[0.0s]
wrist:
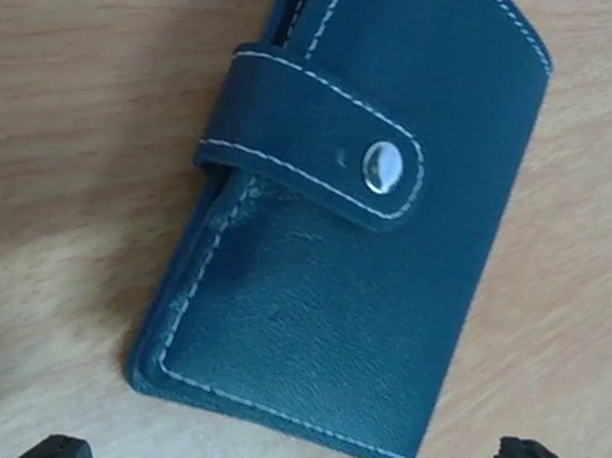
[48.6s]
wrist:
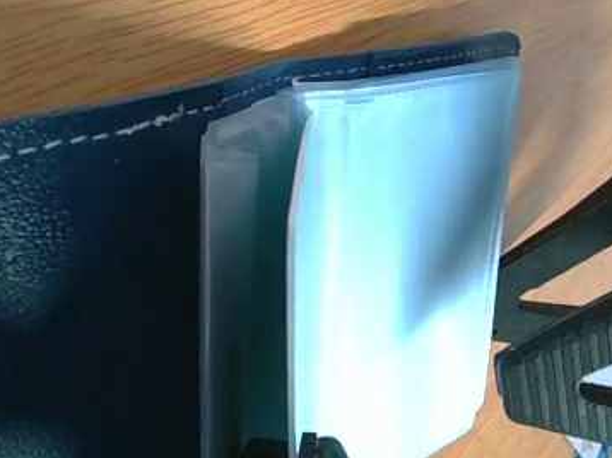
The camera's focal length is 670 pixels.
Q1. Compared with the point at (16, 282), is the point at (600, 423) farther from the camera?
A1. Yes.

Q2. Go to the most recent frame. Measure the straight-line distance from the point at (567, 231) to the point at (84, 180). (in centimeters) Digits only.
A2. 12.7

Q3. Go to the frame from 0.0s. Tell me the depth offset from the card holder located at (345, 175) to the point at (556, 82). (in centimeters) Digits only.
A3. 8.4

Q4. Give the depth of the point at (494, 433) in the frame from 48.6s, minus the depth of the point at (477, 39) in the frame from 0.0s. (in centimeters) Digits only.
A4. 9.0

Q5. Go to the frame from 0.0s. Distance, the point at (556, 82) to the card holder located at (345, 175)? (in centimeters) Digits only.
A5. 11.4

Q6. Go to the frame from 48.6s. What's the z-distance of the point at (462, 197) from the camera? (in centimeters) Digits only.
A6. 14.6

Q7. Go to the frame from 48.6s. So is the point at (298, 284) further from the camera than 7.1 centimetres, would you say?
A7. Yes.

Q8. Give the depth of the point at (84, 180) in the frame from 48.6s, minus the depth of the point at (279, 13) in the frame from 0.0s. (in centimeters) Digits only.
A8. -4.1

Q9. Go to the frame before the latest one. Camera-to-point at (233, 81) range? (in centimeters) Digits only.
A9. 11.4

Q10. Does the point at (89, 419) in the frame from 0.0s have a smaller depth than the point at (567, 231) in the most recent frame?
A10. Yes.

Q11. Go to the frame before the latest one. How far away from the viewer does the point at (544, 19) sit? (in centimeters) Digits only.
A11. 19.5

